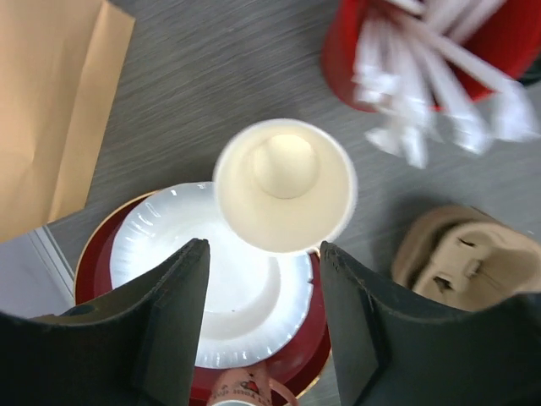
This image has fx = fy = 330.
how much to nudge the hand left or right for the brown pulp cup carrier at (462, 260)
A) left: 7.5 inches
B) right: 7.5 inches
B) right: 7.5 inches
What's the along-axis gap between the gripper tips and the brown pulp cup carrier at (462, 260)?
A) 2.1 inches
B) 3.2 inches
B) 3.2 inches
